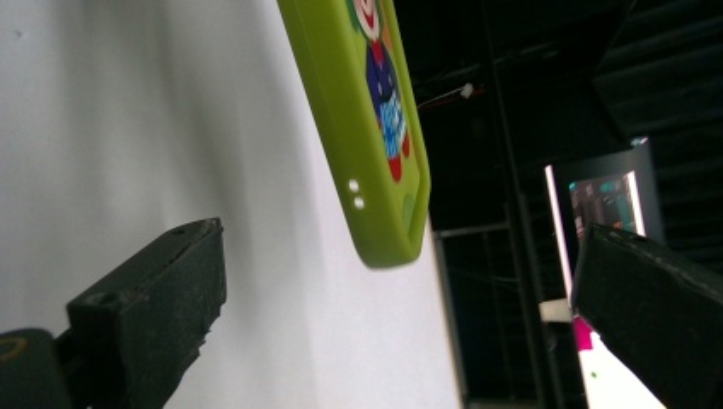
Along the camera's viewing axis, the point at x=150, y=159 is 13 cm out.
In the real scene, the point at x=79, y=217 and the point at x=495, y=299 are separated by 186 cm, point to point.
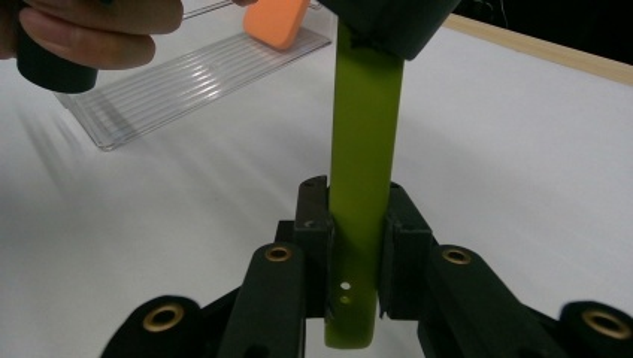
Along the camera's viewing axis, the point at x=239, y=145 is 25 cm out.
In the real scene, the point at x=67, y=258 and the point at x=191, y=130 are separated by 12 cm, point to point.
